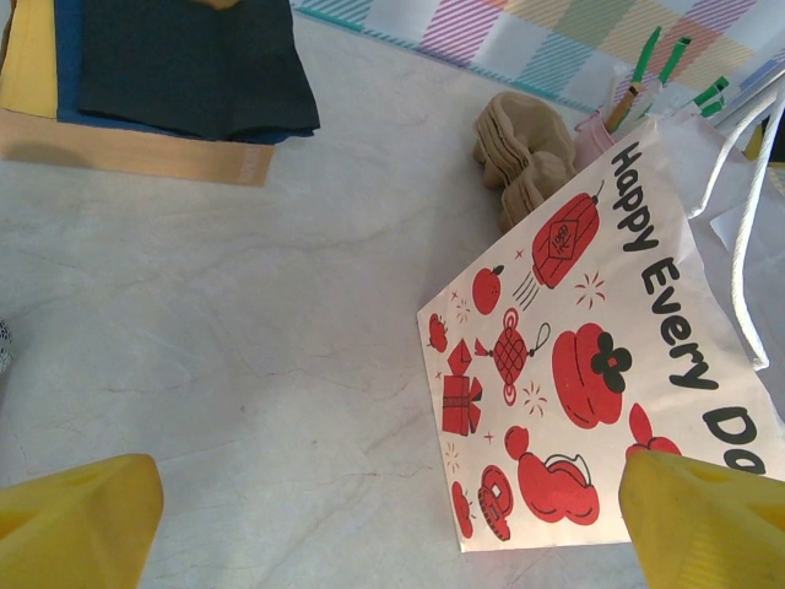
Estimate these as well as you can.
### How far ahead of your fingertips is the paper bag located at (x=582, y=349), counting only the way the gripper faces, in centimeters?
15.9

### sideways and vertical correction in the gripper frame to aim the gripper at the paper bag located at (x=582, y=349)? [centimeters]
right by 10.9 and down by 7.1

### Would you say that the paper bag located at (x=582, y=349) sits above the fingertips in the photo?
yes

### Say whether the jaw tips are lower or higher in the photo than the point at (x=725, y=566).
higher

